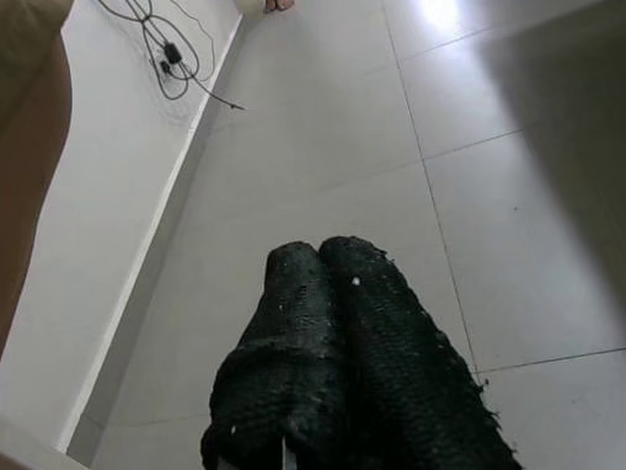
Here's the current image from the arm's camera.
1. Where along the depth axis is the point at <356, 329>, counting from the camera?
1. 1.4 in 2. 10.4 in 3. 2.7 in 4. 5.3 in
3
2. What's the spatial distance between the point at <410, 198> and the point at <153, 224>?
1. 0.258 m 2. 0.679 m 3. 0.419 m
2
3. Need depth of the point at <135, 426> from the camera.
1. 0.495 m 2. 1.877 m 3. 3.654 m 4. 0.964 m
4
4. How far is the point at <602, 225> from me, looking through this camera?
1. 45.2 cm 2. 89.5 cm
2
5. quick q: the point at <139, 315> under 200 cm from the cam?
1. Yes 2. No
1
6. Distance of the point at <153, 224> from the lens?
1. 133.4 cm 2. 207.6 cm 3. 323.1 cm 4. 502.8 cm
1
